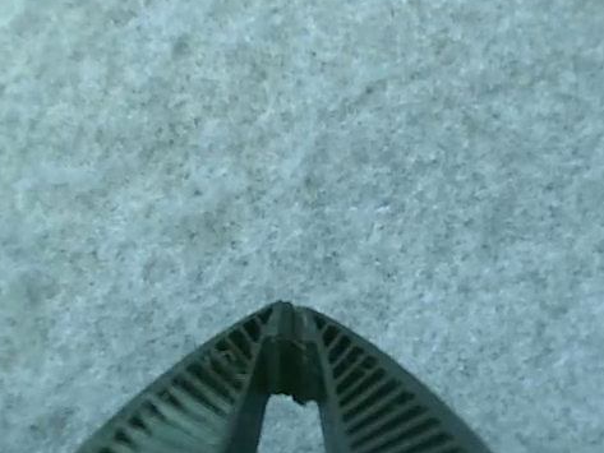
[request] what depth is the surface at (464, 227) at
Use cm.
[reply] 13.9
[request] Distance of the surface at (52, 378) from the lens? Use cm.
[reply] 15.1
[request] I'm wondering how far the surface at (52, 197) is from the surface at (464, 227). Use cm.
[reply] 11.0
